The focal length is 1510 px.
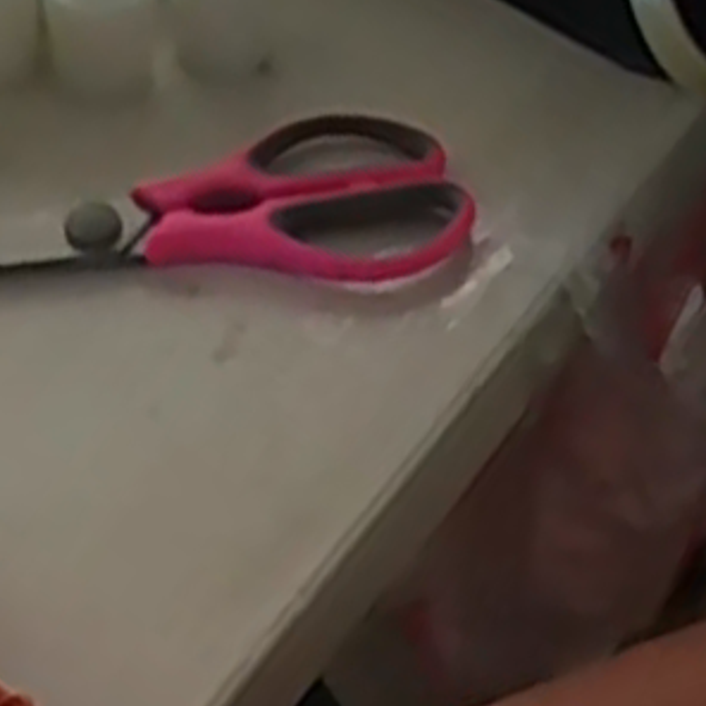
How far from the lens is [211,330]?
0.46m

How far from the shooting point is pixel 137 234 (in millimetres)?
482

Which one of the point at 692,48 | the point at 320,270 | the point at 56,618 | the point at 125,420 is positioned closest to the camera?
the point at 56,618

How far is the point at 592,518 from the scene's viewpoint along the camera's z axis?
1.828 feet

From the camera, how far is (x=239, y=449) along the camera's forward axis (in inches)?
16.80

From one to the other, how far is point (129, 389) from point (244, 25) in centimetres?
16.3

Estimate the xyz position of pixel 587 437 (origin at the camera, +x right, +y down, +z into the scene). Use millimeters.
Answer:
(82, 30, 524)

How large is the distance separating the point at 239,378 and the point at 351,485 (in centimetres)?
4.9

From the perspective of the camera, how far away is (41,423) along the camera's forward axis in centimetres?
42.4

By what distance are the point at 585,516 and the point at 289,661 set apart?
0.19 meters

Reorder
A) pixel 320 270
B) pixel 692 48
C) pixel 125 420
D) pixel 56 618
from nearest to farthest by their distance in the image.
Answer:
pixel 56 618
pixel 125 420
pixel 320 270
pixel 692 48

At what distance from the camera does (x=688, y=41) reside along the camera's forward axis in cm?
53.3

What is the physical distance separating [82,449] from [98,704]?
2.88 inches

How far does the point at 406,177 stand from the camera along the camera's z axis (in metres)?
0.50

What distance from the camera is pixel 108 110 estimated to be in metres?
0.54

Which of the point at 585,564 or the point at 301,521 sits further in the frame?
the point at 585,564

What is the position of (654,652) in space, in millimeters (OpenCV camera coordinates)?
(68, 68, 340)

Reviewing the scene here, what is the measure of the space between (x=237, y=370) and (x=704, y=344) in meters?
0.39

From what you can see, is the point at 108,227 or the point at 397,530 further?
the point at 108,227

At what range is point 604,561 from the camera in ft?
1.90

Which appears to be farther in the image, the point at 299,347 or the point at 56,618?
the point at 299,347

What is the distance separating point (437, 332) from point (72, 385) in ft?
0.36

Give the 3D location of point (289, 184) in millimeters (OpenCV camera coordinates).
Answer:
(-20, -54, 486)
